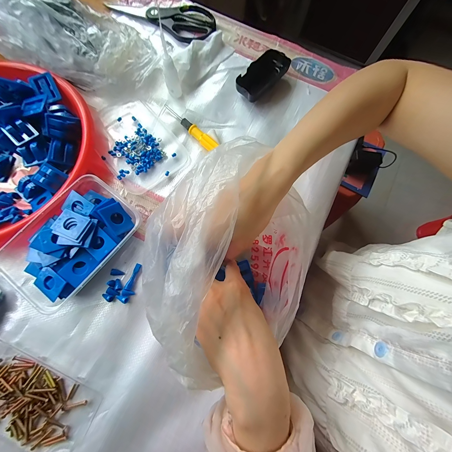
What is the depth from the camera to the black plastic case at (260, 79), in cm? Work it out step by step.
Edges: (242, 95), (284, 53)
Actual size across the view ≈ 10.7 cm
Size in the image = √((284 - 242)² + (95 - 53)²) = 59 px
Focal length ≈ 220 px
Depth = focal length × actual size / size in the image = 220 × 10.7 / 59 = 39.9 cm
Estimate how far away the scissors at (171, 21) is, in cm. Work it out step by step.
Edges: (109, 10), (208, 10)
Actual size across the view ≈ 19.5 cm
Size in the image = 208 - 109 = 99 px
Depth = focal length × actual size / size in the image = 220 × 19.5 / 99 = 43.3 cm
